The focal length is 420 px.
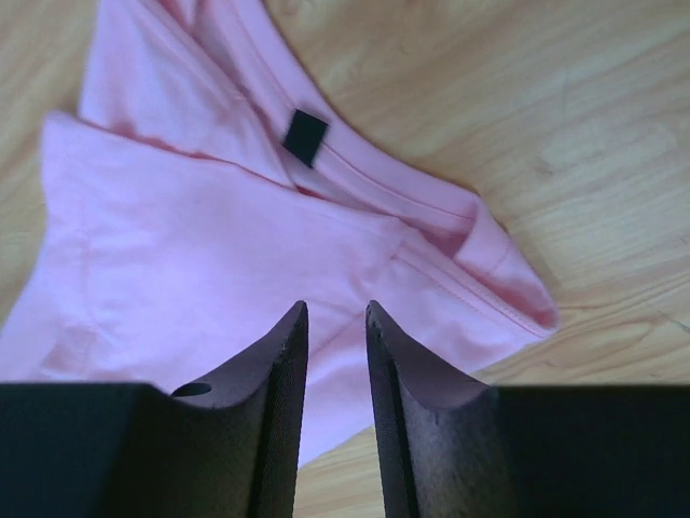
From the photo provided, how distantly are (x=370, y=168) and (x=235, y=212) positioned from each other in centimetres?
7.0

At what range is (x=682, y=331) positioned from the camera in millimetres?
168

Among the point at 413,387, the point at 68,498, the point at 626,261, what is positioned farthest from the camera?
the point at 626,261

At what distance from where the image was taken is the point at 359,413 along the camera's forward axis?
0.733 feet

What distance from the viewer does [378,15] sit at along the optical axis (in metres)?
0.155

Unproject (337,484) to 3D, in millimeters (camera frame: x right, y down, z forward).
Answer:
(-1, 141, 258)

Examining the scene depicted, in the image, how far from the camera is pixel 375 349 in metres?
0.114

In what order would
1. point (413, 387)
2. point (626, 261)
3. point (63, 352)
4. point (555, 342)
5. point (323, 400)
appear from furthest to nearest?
1. point (63, 352)
2. point (323, 400)
3. point (555, 342)
4. point (626, 261)
5. point (413, 387)

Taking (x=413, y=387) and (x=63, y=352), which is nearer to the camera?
(x=413, y=387)

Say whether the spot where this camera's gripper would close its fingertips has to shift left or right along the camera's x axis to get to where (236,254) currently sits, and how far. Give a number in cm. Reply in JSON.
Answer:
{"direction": "left", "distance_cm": 5.2}

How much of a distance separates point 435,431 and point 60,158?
23.6cm

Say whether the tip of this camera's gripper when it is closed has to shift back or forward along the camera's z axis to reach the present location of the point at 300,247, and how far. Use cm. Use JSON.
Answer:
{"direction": "forward", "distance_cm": 5.2}

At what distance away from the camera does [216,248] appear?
21.5 centimetres

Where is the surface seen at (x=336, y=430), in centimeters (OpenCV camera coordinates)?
(-0.2, 9.6, 23.2)

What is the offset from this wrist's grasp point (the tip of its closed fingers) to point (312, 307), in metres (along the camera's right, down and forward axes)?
(-0.013, 0.005, 0.061)

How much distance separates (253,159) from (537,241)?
0.127m

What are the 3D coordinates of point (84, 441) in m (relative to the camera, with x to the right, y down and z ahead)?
(-0.019, 0.014, 0.031)

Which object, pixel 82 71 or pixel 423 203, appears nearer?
pixel 423 203

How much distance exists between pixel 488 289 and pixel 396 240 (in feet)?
0.148

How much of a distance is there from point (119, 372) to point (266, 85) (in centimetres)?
21.3

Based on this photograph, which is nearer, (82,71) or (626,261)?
(626,261)

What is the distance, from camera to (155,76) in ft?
0.613

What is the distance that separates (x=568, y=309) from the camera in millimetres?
177

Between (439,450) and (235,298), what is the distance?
184 mm

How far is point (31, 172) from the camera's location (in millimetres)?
230

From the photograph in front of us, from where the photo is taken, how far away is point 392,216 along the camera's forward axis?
0.602 ft

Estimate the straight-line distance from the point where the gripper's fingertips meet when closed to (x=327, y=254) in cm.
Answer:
5.3
